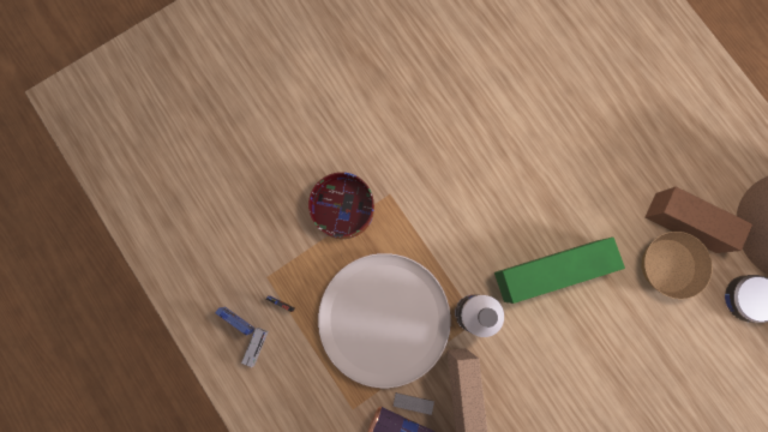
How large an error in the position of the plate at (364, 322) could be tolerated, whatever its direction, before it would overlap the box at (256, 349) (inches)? About 3.7 inches.
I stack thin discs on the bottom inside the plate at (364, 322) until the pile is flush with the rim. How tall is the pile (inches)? About 0.7 inches.
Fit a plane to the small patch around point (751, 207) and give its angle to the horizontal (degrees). About 84°.
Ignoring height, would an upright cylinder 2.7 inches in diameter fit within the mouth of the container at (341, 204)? Yes.
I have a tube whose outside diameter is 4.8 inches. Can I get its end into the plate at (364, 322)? Yes.
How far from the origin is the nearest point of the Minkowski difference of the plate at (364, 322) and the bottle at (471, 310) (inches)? About 0.4 inches.
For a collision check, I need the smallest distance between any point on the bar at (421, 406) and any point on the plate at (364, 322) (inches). About 0.7 inches.
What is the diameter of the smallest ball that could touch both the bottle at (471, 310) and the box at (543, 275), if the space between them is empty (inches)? About 1.0 inches.
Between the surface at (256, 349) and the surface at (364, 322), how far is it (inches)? About 7.8 inches.
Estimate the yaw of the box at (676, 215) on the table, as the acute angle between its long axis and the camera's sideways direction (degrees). About 27°.
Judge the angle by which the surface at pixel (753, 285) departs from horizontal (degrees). About 1°.
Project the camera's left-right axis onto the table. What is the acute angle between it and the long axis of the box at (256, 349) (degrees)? About 69°.
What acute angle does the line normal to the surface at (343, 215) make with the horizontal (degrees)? About 90°.
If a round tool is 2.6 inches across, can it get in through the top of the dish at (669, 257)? Yes.
